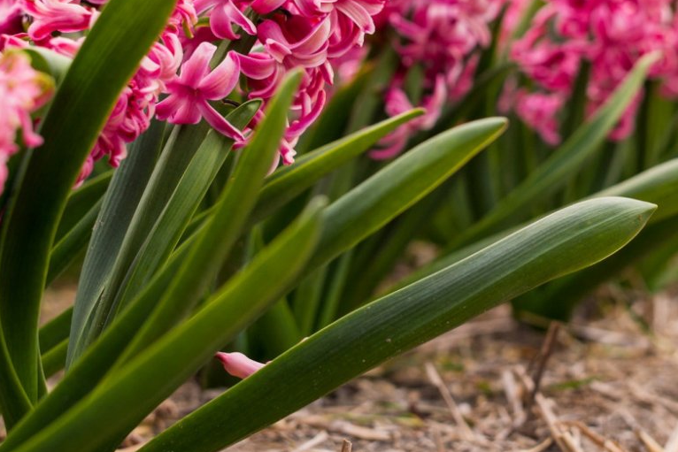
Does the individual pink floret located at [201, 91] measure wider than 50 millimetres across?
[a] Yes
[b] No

b

